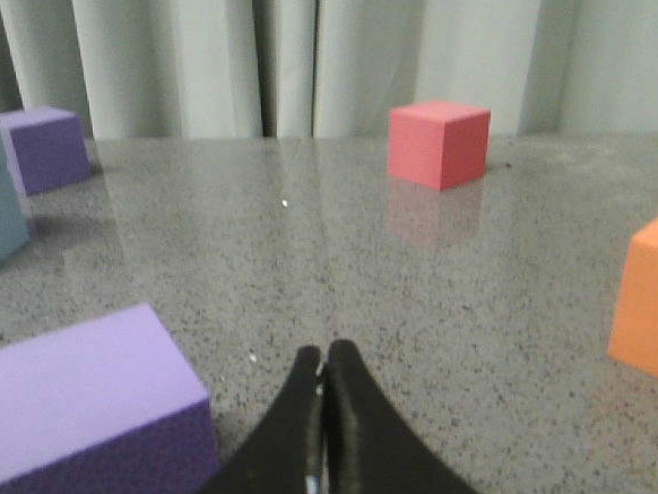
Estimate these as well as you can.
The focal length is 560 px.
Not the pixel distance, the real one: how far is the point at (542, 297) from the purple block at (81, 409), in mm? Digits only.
245

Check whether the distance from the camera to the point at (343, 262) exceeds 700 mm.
No.

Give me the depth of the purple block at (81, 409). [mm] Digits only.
153

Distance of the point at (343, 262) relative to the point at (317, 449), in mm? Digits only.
276

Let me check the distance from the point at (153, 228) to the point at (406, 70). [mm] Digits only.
367

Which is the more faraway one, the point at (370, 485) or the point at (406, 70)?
point at (406, 70)

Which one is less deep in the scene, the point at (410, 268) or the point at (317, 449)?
point at (317, 449)

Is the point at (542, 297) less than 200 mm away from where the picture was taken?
No.

